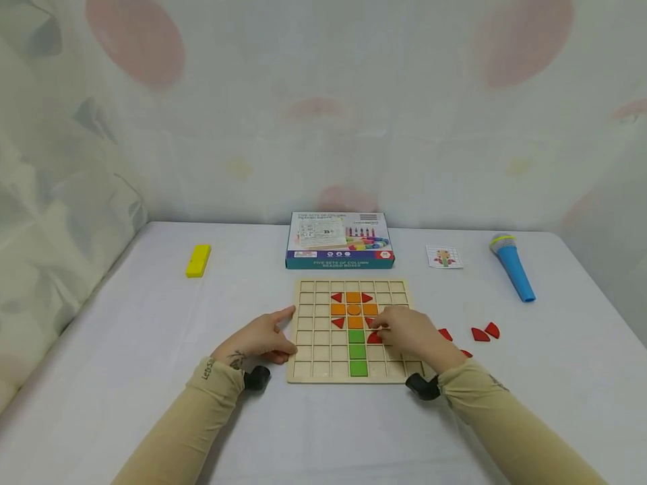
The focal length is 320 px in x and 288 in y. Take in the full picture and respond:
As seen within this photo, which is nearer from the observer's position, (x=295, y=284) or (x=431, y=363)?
(x=431, y=363)

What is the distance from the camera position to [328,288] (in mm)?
627

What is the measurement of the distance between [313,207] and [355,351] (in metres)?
0.40

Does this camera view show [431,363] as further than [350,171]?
No

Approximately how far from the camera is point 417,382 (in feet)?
1.47

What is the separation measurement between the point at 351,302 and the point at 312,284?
88 millimetres

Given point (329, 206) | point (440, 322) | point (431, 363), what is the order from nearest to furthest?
point (431, 363) → point (440, 322) → point (329, 206)

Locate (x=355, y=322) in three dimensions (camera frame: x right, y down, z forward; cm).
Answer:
(5.8, 15.9, 56.9)

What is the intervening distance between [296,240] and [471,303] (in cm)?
38.4

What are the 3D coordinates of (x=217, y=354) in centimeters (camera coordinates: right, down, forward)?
(-14.5, 17.1, 43.9)

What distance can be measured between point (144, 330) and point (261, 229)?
336 millimetres

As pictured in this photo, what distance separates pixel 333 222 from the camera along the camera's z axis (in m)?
0.74

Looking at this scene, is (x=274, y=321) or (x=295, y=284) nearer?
(x=274, y=321)

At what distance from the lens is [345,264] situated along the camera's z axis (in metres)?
0.66

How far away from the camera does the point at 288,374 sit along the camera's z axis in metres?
0.50

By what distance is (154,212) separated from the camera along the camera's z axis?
797 millimetres

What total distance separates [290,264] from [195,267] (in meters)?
0.20

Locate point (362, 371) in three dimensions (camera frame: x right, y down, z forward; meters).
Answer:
(0.062, 0.227, 0.500)

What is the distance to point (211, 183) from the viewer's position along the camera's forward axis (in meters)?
0.73

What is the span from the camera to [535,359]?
1.655ft

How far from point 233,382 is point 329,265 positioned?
0.31 metres

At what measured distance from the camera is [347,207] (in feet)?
2.57

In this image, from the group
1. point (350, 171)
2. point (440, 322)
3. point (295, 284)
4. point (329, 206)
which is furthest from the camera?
point (329, 206)
